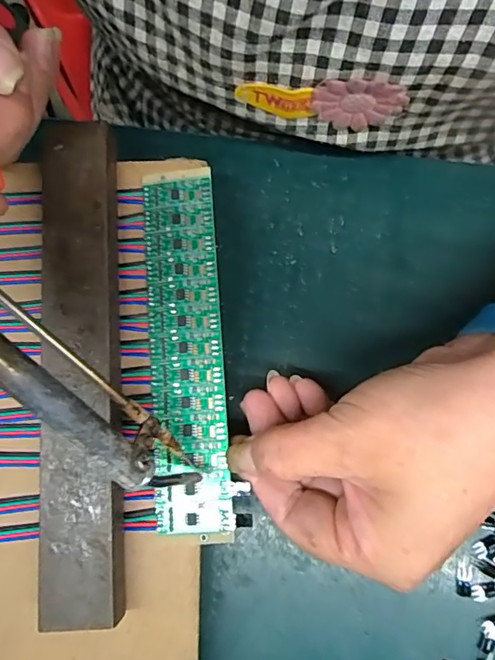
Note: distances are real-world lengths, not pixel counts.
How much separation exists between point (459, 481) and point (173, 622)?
0.420ft

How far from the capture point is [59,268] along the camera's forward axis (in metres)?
0.21

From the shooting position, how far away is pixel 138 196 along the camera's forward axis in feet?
0.76

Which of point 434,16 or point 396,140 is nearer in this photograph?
point 434,16

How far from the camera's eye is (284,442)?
0.18 metres

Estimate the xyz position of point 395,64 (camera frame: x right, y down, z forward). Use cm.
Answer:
(5.7, -10.2, 18.8)

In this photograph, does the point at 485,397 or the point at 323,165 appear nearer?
the point at 485,397

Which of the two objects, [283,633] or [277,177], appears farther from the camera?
[277,177]

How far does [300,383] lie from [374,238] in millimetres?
94

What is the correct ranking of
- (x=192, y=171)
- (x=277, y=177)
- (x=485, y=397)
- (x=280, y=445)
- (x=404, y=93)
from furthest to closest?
(x=277, y=177) → (x=192, y=171) → (x=404, y=93) → (x=280, y=445) → (x=485, y=397)

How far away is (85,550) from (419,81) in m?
0.23

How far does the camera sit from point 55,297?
0.21m

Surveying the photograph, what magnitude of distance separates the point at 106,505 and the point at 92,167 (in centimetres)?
14.3

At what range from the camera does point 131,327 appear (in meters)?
0.22

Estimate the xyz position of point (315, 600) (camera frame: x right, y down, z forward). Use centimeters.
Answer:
(3.2, 12.9, 23.3)

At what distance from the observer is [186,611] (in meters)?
0.20

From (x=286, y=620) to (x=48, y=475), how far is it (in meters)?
0.13

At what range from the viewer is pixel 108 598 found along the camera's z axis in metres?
0.19

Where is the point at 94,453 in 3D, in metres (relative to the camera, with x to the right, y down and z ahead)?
(-0.051, 0.041, 0.163)

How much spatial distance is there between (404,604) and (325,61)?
9.52 inches

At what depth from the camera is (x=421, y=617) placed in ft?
0.75

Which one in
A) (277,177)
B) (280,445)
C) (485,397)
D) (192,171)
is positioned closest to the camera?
(485,397)

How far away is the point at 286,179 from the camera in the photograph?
10.62 inches
